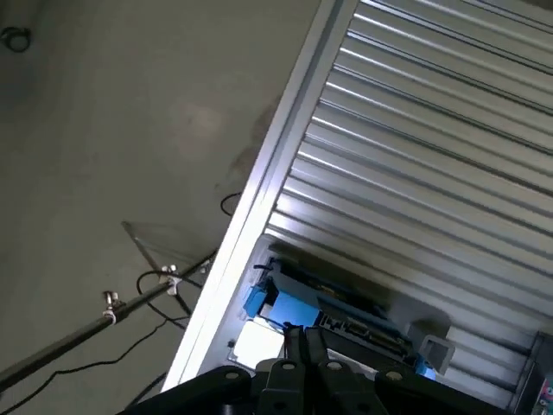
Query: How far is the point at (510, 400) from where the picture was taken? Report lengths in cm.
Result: Roughly 34.5 centimeters from the viewpoint.
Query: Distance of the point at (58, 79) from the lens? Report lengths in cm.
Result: Roughly 126.0 centimeters from the viewpoint.
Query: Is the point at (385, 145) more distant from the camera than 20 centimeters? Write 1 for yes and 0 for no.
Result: 1
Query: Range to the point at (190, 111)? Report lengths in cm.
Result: It's roughly 123.3 centimeters from the lens.
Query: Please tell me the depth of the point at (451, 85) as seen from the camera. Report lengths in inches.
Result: 13.9 inches, roughly.
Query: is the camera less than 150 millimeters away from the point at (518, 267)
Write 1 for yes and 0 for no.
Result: 0
